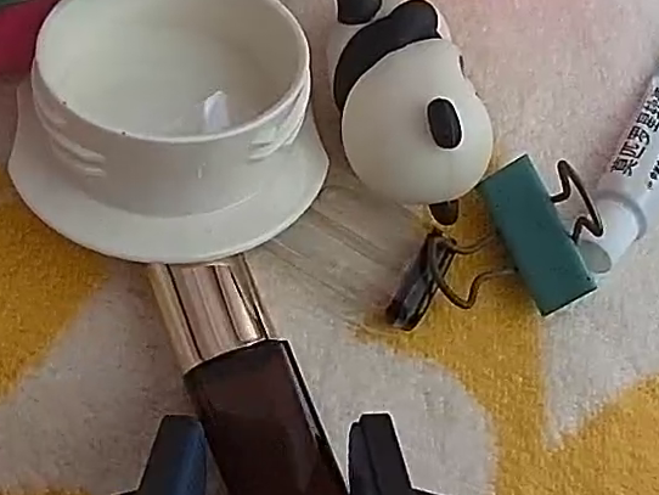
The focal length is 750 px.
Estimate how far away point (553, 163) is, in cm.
16.9
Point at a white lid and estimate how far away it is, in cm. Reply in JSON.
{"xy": [173, 118], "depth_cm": 12.8}
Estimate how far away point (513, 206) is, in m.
0.151
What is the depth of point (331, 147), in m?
0.159
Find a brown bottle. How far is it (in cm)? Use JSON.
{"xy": [268, 459], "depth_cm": 12.6}
